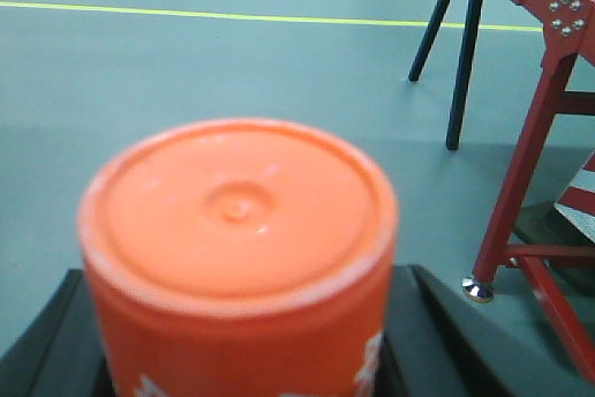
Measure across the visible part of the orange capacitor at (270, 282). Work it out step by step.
True span ≈ 4.7 cm
Opposite edges: (89, 282), (389, 282)
Span in the image = 389 - 89 = 300 px
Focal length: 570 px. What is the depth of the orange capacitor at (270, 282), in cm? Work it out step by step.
Depth = focal length · true span / span in the image = 570 · 4.7 / 300 = 8.9 cm
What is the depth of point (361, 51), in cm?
266.8
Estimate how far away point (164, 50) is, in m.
2.663
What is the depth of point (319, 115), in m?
2.148
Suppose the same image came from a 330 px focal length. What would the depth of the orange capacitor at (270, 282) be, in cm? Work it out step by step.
Depth = focal length · true span / span in the image = 330 · 4.7 / 300 = 5.2 cm
